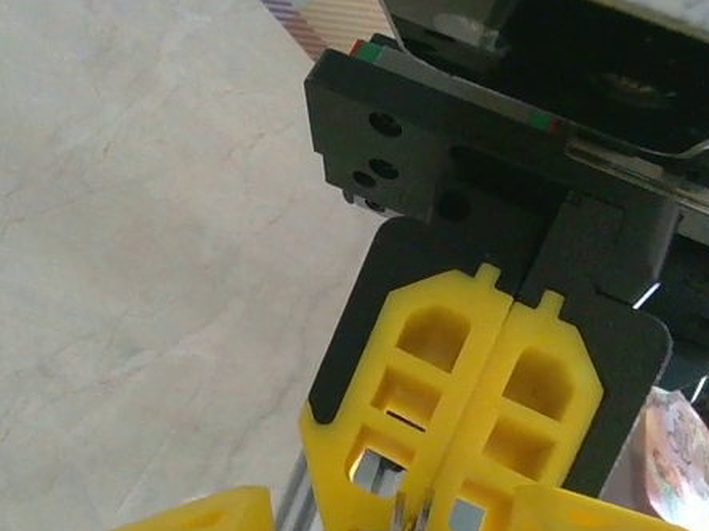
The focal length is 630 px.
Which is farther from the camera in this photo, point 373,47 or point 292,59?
point 292,59

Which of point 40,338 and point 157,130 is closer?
point 40,338

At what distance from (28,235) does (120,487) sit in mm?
161

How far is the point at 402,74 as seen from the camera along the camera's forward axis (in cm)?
11.4

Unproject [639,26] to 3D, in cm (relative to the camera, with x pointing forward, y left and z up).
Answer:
(6.0, -2.8, 2.3)

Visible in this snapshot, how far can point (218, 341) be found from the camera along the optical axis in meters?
0.455

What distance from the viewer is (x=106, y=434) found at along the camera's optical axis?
372 mm

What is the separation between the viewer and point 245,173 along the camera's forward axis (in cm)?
54.9

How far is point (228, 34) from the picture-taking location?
0.613 m

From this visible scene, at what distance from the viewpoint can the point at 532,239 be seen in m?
0.107

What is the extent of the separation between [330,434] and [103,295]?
1.122 ft

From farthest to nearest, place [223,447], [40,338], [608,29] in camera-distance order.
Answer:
[223,447] > [40,338] > [608,29]

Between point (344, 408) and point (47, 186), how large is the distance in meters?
0.373

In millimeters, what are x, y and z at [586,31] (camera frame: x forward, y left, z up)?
(65, -24, 25)

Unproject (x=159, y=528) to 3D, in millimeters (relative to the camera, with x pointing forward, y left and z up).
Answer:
(77, 24, -32)

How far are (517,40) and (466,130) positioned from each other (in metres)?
0.036

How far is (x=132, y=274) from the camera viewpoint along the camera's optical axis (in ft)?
1.410

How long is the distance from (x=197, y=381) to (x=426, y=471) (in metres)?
0.351

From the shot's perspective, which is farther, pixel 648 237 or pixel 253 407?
pixel 253 407

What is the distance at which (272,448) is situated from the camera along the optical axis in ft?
1.470

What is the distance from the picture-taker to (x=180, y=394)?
1.367 ft

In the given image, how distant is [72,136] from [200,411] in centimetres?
20.9

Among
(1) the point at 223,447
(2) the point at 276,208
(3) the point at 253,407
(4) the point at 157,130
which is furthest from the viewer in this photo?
(2) the point at 276,208
